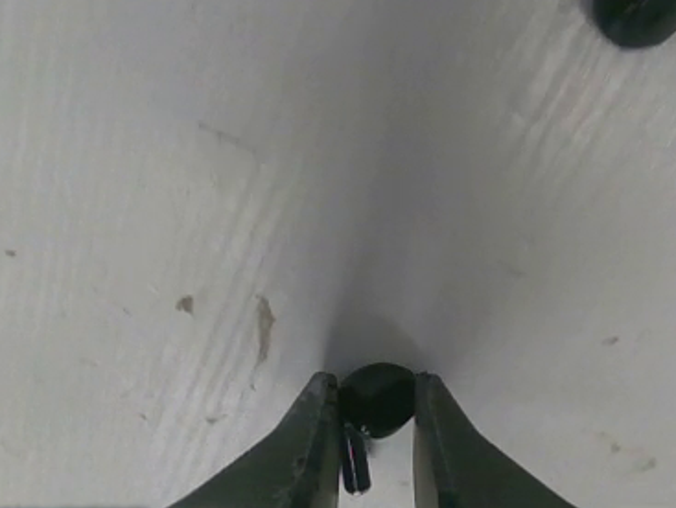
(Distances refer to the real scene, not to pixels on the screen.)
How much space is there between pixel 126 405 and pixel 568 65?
0.376ft

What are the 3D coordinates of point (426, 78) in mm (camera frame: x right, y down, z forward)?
(15, -30, 123)

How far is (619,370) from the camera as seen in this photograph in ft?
0.47

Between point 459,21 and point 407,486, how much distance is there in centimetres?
10.2

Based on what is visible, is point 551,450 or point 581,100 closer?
point 581,100

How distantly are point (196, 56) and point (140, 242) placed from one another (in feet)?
0.12

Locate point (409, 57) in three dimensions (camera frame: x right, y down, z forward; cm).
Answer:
(1.2, -3.3, 12.2)

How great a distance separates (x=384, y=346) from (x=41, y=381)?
2.98 inches

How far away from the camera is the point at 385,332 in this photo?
145 mm

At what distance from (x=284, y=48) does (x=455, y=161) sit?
35 millimetres

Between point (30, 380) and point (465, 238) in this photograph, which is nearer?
point (465, 238)

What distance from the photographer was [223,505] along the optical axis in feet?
0.26

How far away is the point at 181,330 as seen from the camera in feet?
0.49

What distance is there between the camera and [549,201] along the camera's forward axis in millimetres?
130

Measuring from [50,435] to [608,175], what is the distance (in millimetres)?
133

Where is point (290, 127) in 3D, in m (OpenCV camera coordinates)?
(-0.008, -0.022, 0.129)

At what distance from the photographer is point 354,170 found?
0.430ft

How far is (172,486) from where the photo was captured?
170mm

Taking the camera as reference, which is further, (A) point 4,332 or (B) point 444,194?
(A) point 4,332

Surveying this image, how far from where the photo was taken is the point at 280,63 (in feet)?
0.41

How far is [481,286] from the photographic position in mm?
139
